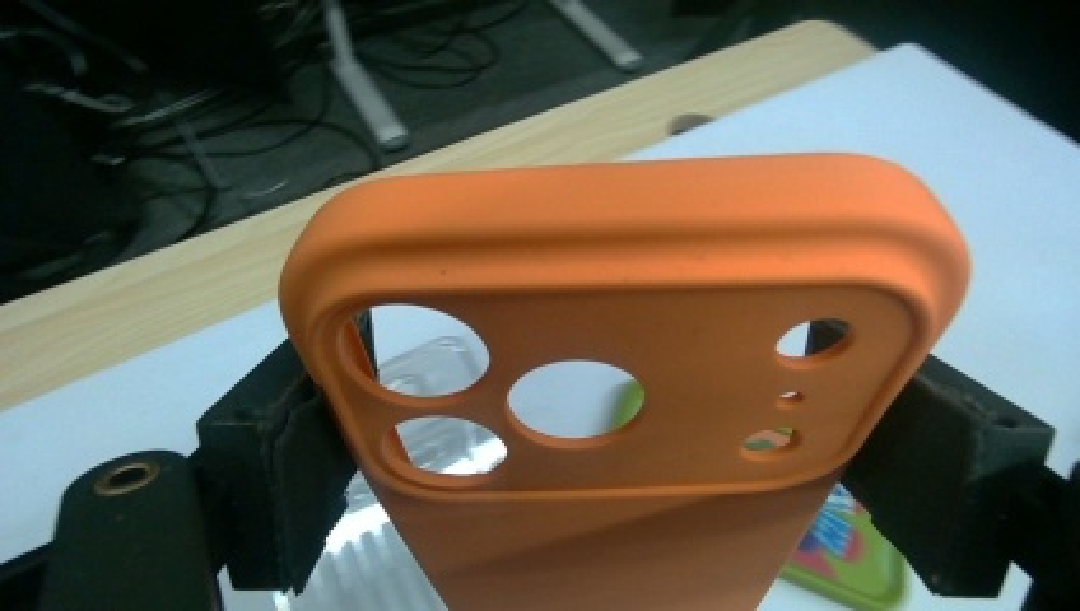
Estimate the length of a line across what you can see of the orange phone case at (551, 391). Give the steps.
True size ≈ 6.9 cm
Edges: (331, 401), (911, 375)
Size in the image = √((911 - 331)² + (401 - 375)²) = 581 px
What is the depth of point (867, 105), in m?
0.469
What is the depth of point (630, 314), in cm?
5.6
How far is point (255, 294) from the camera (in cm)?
36.9
